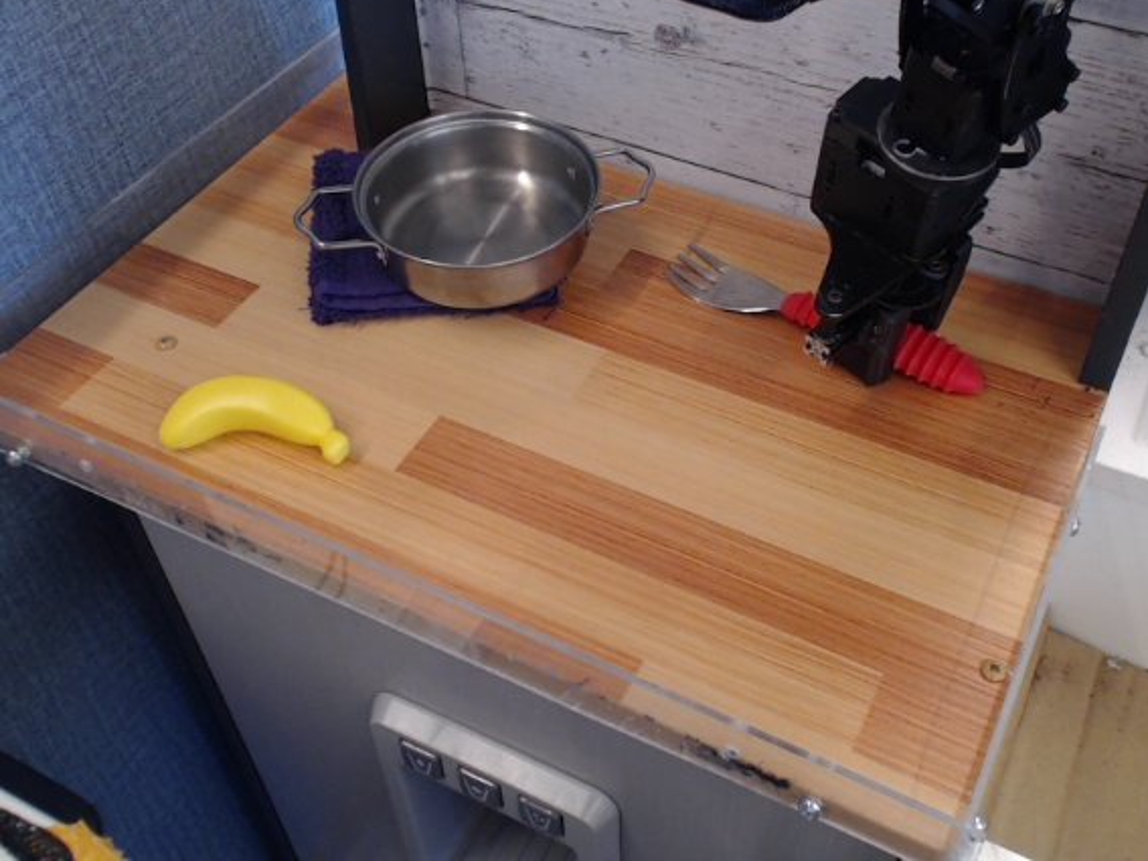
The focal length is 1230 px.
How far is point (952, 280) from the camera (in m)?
0.46
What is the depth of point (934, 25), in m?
0.38
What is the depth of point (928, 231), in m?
0.41
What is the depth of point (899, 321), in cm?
43.7
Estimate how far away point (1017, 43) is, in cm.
34.4
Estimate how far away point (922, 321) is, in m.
0.49
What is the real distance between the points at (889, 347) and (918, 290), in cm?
4.1
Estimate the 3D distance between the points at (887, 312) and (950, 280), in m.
0.04
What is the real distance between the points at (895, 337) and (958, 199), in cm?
5.6
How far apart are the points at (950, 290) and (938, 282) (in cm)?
0.8
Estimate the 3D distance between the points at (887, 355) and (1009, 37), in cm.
13.9
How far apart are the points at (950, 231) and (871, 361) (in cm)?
5.4
